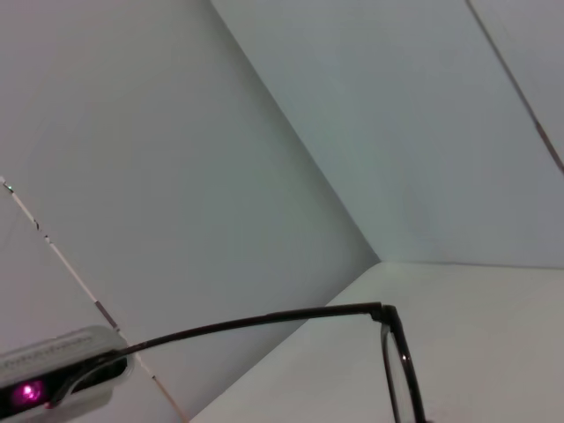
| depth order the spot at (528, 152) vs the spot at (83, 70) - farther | the spot at (83, 70) |
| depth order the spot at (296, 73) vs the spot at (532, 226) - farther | the spot at (296, 73) |
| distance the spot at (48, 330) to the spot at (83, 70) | 333 mm |
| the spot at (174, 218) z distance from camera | 738 mm |
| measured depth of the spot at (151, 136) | 726 mm |
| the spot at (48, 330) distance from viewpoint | 671 mm |
